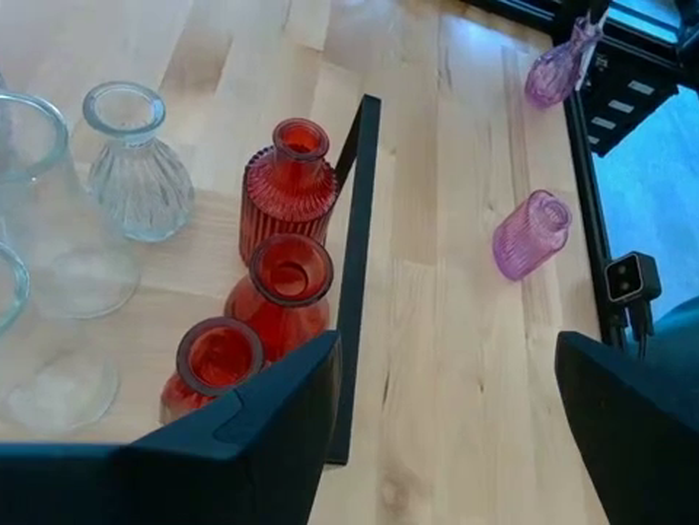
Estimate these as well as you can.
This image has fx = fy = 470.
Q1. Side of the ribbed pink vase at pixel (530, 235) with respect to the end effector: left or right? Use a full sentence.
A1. The lateral correction needed for the ribbed pink vase at pixel (530, 235) is to the right.

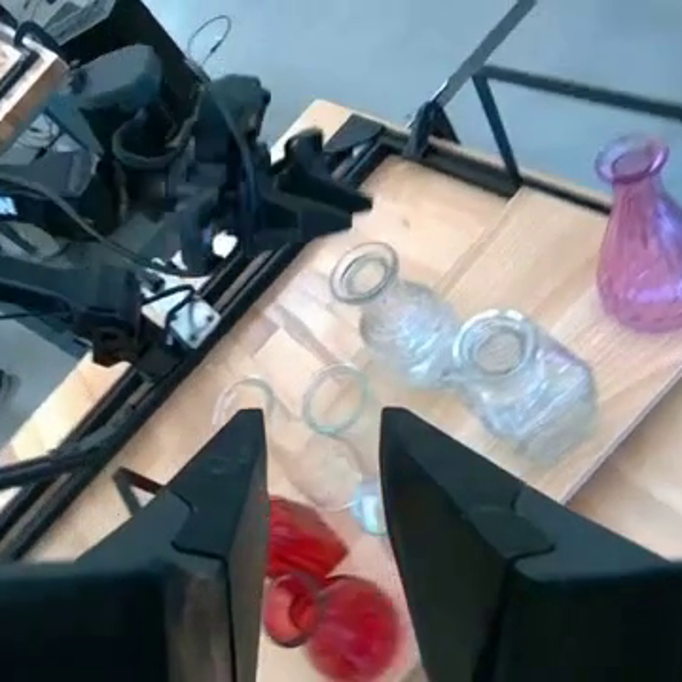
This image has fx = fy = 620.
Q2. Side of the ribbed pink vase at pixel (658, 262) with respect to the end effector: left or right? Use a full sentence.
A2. The lateral correction needed for the ribbed pink vase at pixel (658, 262) is to the right.

